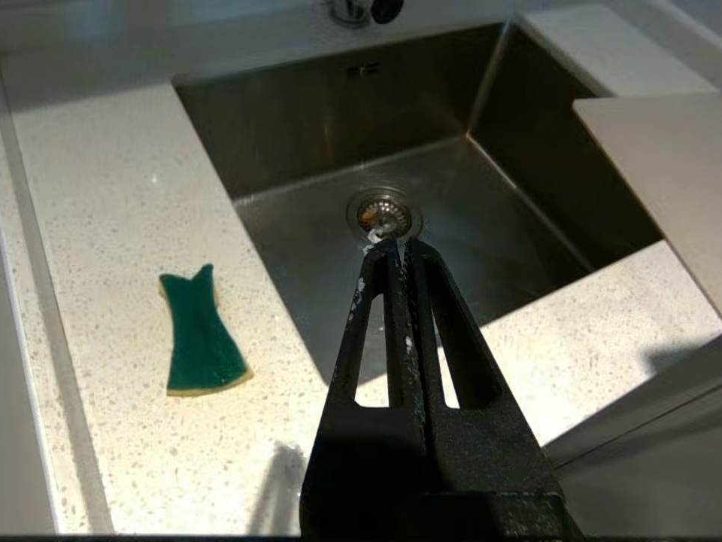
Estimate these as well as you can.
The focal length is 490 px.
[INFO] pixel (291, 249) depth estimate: 706 millimetres
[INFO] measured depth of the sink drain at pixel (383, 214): 762 millimetres
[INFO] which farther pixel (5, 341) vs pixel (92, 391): pixel (92, 391)
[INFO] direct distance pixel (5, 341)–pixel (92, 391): 64 millimetres
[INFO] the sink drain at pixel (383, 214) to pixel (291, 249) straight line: 157 millimetres
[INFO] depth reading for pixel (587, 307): 440 millimetres
